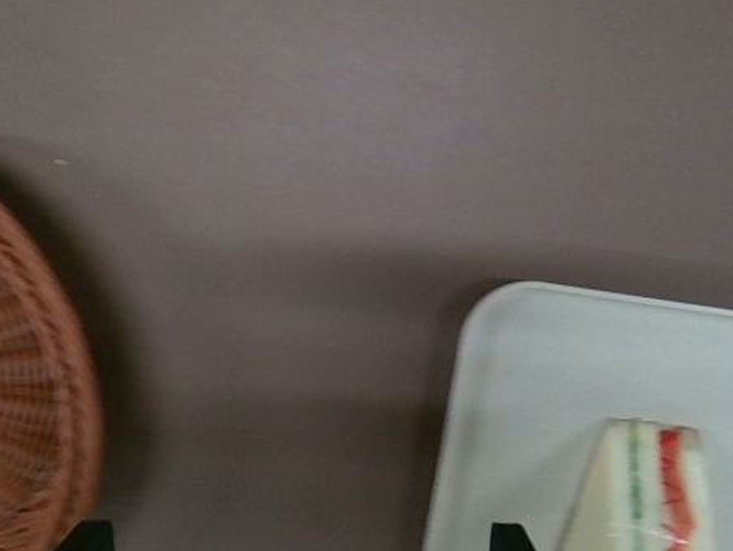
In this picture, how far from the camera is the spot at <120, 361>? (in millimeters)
356 mm.
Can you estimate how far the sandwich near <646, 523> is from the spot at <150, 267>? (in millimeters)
289 mm.
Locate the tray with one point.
<613, 367>
